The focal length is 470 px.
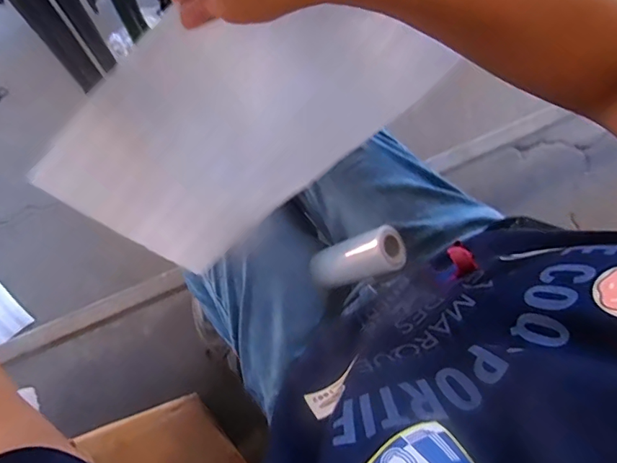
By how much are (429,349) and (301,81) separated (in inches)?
8.23

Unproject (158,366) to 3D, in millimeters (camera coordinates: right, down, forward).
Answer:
(-271, 243, 850)

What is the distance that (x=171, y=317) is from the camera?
0.898 meters

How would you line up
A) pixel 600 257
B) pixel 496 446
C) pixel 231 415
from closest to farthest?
pixel 496 446, pixel 600 257, pixel 231 415

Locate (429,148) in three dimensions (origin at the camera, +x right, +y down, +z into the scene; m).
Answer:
(0.267, -0.183, 1.060)

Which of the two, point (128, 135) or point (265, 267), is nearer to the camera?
point (128, 135)

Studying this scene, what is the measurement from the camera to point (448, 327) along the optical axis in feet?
0.918

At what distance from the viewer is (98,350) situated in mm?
871

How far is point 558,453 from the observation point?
0.177m

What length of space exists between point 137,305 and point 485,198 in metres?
0.705

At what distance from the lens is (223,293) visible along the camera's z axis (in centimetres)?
54.2

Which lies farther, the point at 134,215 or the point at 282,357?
the point at 282,357

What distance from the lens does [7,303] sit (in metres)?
0.846

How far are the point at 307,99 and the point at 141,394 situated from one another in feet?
2.146

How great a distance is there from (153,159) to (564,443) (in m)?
0.312

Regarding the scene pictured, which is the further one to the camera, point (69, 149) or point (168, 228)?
point (168, 228)

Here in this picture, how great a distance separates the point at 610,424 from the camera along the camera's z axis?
17.4 cm

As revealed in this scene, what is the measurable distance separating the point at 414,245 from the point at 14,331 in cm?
73.4

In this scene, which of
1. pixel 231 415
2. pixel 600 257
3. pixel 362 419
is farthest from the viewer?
pixel 231 415

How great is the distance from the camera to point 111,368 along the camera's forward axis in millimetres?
800

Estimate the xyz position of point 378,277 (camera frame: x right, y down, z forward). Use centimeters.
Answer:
(7.4, 4.8, 50.2)

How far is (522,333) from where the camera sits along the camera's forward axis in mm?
246

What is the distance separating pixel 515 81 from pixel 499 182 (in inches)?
28.07
